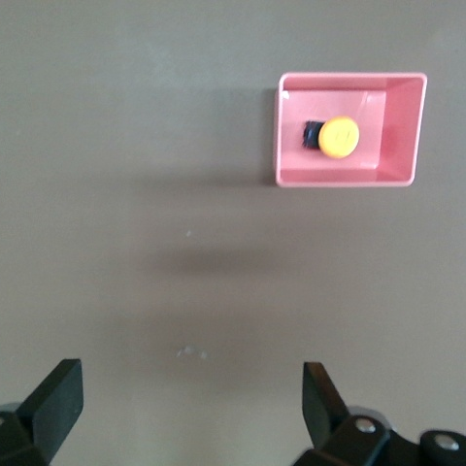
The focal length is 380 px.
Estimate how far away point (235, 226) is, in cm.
46.8
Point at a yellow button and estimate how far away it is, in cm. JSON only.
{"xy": [338, 140], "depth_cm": 36.2}
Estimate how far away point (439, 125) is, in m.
0.440
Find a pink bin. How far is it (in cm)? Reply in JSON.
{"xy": [383, 102], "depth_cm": 42.9}
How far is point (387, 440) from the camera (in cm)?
10.0
